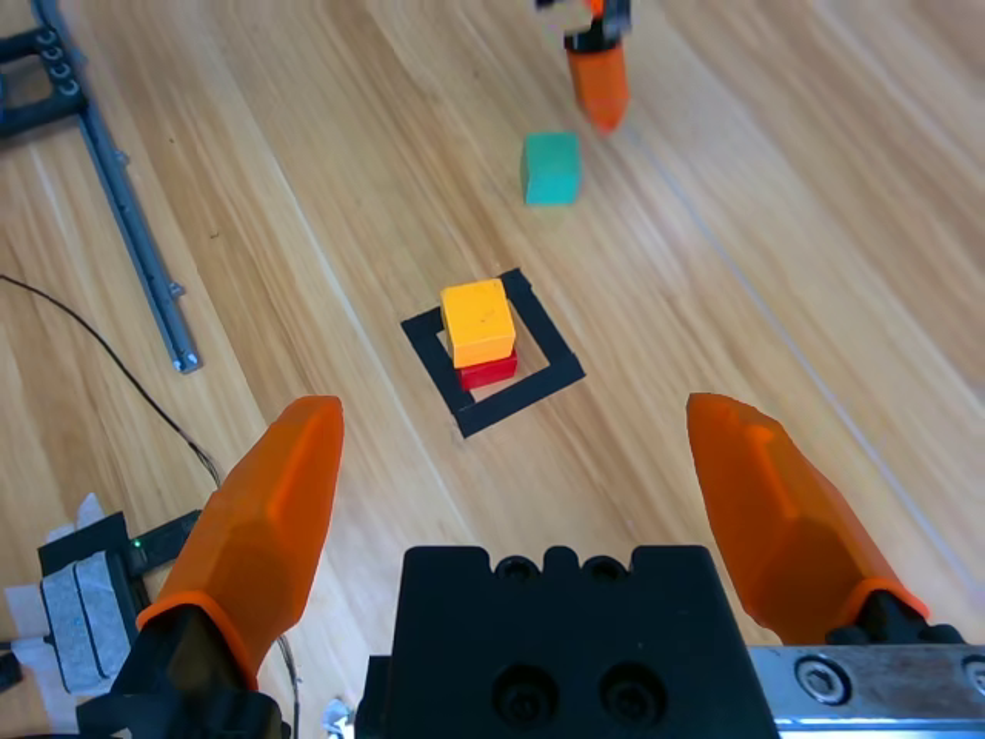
breadth of the green cube at (551, 168): 4.6 cm
